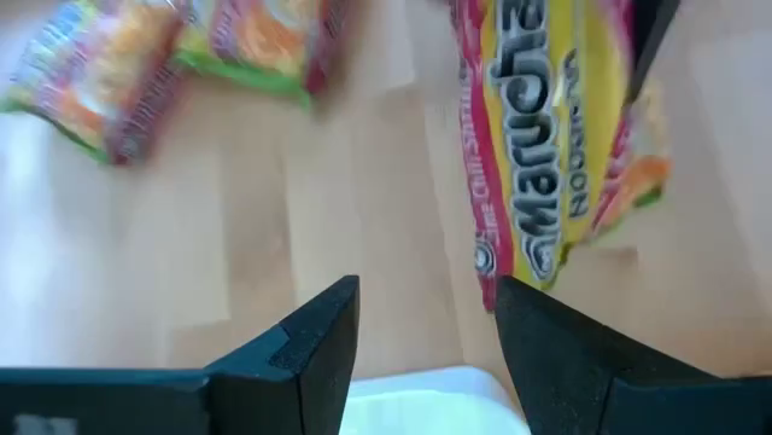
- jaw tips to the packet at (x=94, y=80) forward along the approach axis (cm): 17.1
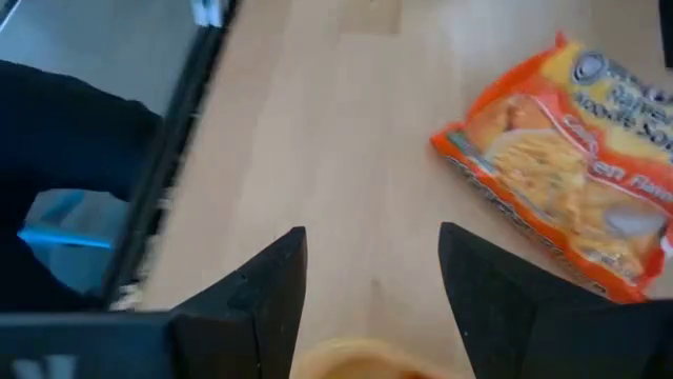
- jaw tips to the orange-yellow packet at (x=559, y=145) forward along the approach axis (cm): 8.7
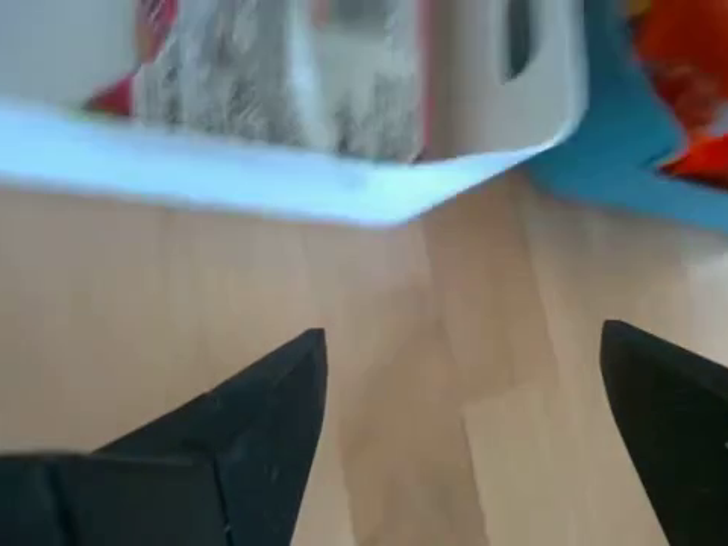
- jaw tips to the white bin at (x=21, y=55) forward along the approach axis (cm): 6.7
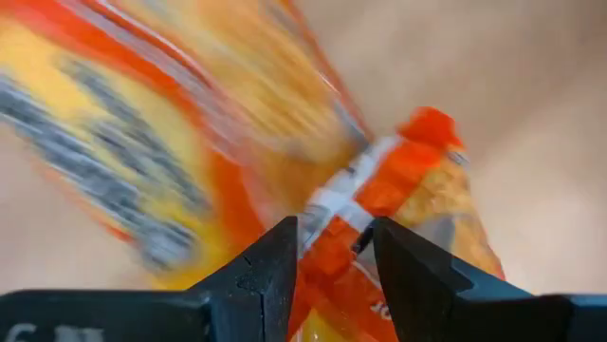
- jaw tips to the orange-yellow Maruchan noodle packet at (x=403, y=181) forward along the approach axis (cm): 0.8
